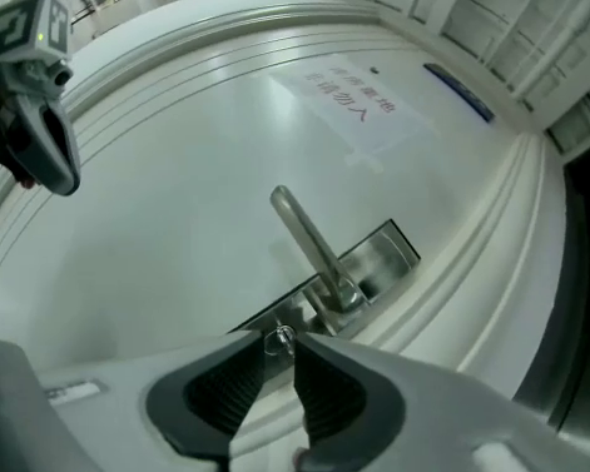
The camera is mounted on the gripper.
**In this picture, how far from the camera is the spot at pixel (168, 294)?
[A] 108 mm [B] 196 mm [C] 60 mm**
B

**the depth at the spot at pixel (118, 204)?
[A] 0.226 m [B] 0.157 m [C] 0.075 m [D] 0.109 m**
A

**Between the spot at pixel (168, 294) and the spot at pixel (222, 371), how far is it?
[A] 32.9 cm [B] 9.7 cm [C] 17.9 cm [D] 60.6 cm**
C

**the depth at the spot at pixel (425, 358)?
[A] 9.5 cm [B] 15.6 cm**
B

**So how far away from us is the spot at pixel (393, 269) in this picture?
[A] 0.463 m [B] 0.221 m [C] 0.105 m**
B

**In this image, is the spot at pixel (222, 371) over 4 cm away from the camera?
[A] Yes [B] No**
A

